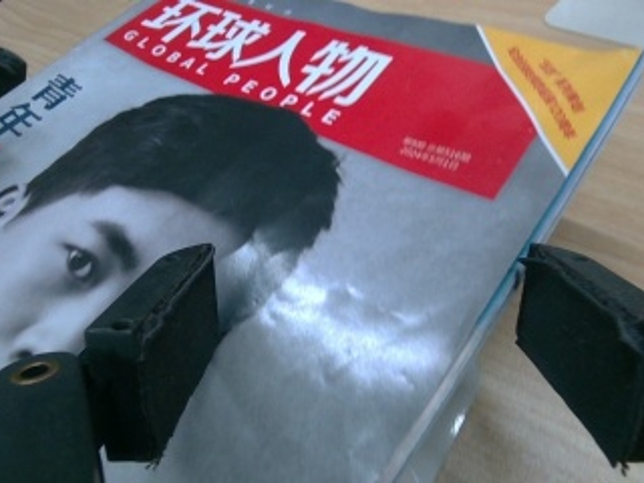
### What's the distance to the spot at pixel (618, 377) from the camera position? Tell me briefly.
I'd say 6.6 centimetres.

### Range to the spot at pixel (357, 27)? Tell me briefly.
Its depth is about 16.7 centimetres.

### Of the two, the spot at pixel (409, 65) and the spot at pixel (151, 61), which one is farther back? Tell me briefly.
It's the spot at pixel (151, 61).

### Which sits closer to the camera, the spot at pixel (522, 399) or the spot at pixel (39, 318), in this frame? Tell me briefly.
It looks like the spot at pixel (39, 318) is nearer.

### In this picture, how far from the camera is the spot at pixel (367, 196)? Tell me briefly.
Around 10.8 centimetres.

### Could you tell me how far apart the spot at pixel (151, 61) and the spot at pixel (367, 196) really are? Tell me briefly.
roughly 12.7 centimetres

